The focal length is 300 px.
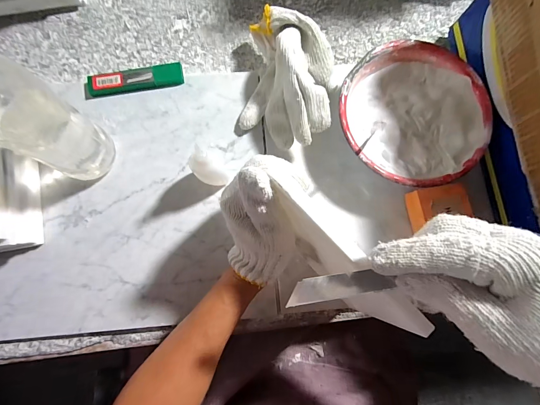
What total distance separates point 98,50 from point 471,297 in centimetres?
48.6

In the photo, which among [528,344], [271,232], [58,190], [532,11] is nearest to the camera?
[528,344]

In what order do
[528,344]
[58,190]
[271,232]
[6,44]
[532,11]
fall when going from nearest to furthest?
[528,344], [271,232], [532,11], [58,190], [6,44]

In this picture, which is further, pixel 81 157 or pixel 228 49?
pixel 228 49

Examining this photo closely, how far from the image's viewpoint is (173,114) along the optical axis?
379 millimetres

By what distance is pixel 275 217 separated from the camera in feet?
0.75

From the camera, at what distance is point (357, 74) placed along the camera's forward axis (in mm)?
352

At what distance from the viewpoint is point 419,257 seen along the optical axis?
172 mm

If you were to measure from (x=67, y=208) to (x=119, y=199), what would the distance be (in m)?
0.06

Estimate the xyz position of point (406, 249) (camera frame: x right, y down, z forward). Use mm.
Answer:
(81, 28, 177)

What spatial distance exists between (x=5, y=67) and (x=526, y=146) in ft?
1.50

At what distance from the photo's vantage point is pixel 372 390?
0.38 meters

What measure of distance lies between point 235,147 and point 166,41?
0.18 m

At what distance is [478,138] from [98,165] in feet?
1.39

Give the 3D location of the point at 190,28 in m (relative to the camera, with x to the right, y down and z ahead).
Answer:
(-0.107, -0.233, 0.414)

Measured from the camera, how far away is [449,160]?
33.0cm

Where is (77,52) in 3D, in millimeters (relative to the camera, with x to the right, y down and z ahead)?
(-253, -197, 402)

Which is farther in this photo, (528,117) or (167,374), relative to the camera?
(528,117)

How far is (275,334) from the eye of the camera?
384 mm

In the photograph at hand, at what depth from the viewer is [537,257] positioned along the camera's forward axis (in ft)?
0.50

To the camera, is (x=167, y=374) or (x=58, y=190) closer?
(x=167, y=374)

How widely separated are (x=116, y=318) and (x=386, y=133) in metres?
0.37

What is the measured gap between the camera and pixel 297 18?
0.34 m
